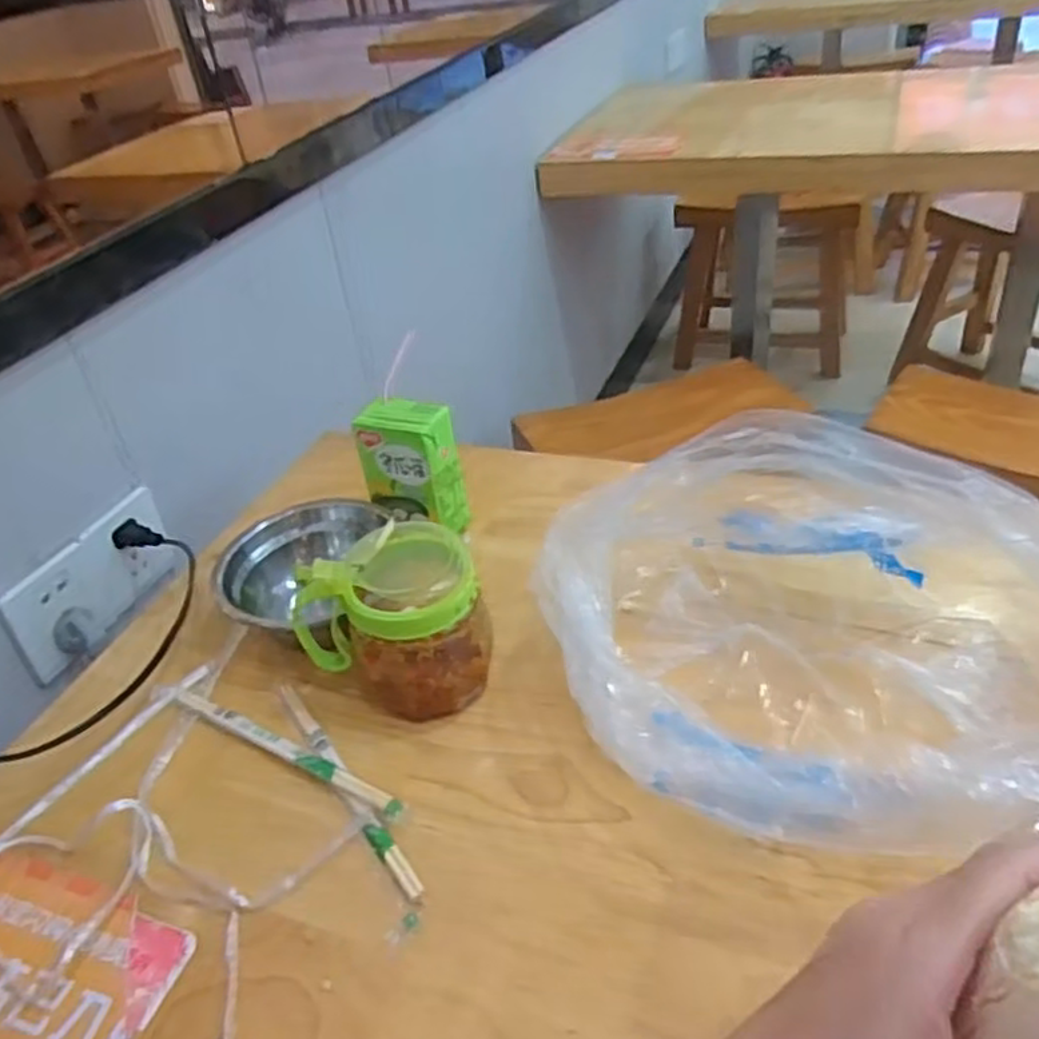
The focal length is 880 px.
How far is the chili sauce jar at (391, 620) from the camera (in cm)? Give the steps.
Edge pixels: (289, 618), (489, 618)
Real size ~ 12.2 cm
Size in the image = 489 - 289 = 200 px
Depth = focal length * real size / size in the image = 880 * 12.2 / 200 = 53.7 cm
